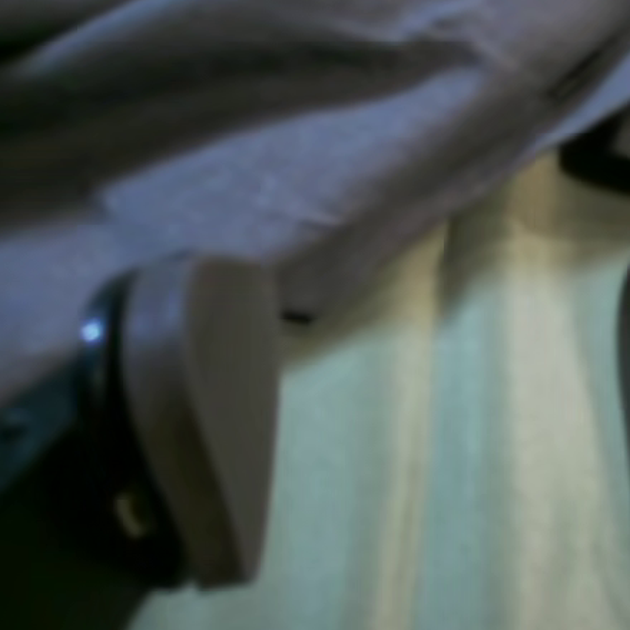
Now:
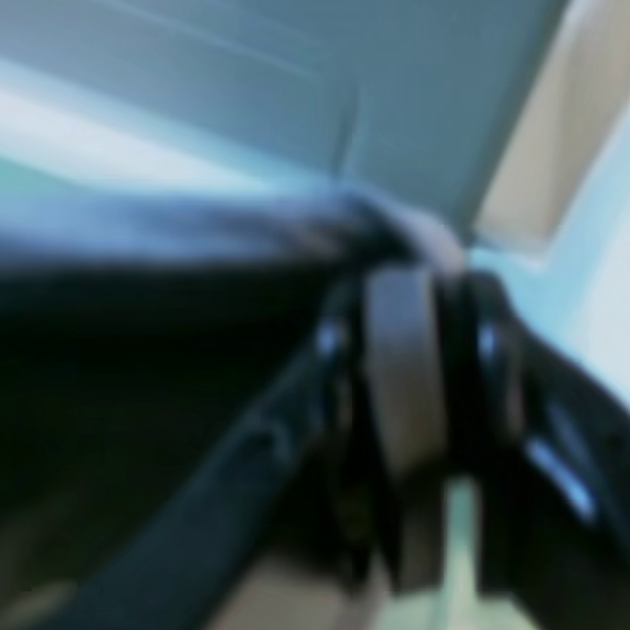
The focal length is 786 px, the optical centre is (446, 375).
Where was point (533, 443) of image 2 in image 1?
on the gripper
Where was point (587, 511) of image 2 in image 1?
on the gripper
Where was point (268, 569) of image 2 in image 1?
on the gripper
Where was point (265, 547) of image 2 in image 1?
on the gripper
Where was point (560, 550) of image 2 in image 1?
on the gripper
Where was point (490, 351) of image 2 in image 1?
on the gripper
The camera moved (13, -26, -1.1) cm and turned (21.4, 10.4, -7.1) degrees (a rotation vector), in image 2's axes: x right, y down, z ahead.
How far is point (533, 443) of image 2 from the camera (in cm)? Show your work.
In image 1: it moves with the camera, so can't triangulate
Depth ≈ 8.6 cm
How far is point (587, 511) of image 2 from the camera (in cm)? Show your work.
In image 1: it moves with the camera, so can't triangulate
Depth ≈ 7.5 cm
